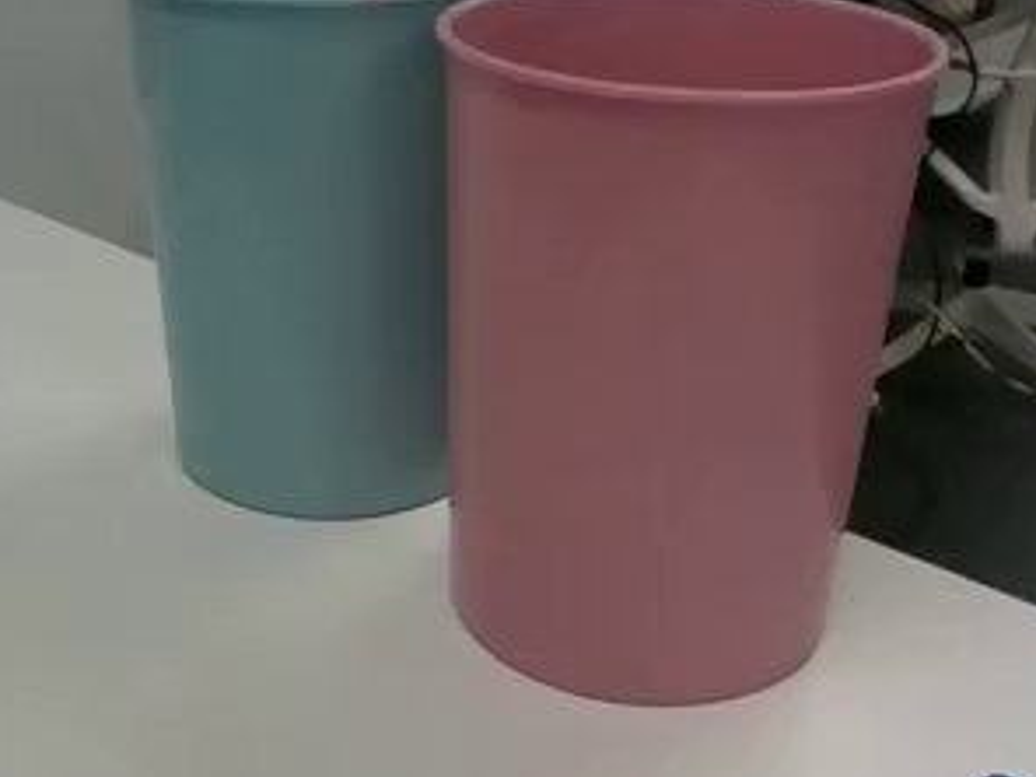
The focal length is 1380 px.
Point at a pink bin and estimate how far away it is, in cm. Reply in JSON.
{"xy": [673, 274], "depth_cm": 40.6}
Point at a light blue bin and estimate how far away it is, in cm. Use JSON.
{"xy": [295, 159], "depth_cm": 51.4}
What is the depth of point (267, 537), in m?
0.584
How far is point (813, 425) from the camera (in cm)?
44.4
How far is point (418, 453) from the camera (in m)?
0.592
